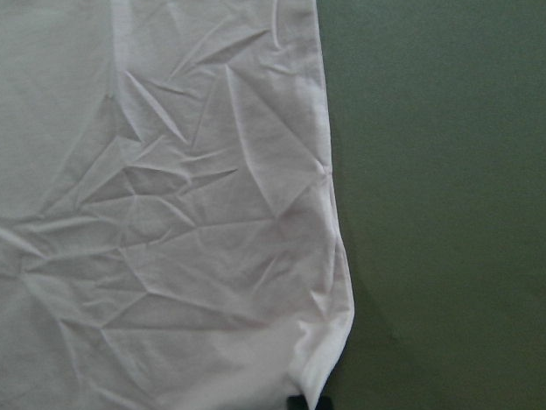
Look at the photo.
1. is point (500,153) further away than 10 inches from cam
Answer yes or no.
No.
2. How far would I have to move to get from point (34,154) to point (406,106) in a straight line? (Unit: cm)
20 centimeters.
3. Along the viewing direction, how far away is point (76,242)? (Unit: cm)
22 centimeters.
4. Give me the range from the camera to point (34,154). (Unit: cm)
22 centimeters.
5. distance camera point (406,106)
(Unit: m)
0.20 meters.
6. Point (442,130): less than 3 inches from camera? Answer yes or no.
No.
